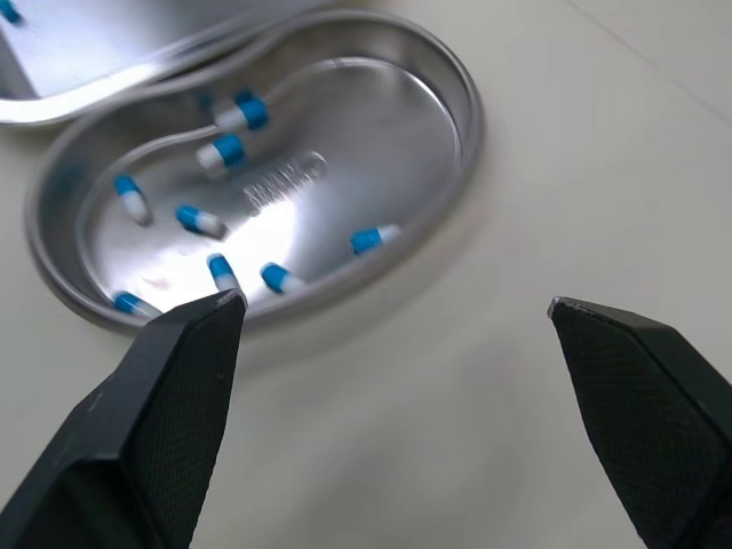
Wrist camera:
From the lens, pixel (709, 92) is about 20.8 centimeters away.
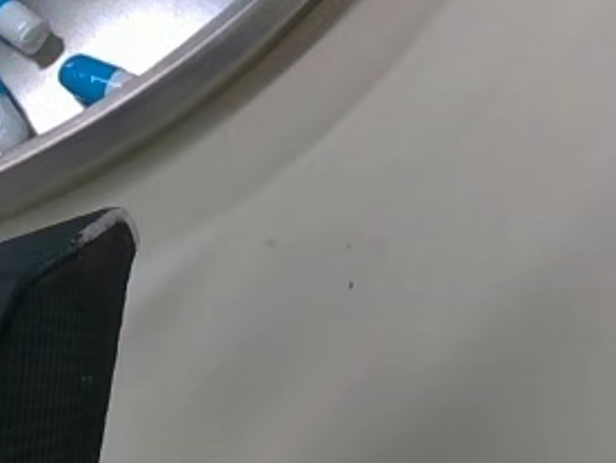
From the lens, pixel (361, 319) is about 13.7 centimeters away.
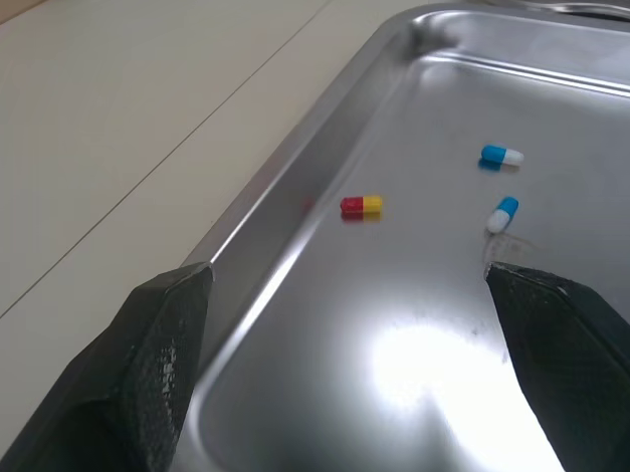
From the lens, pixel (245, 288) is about 16.1 centimeters away.
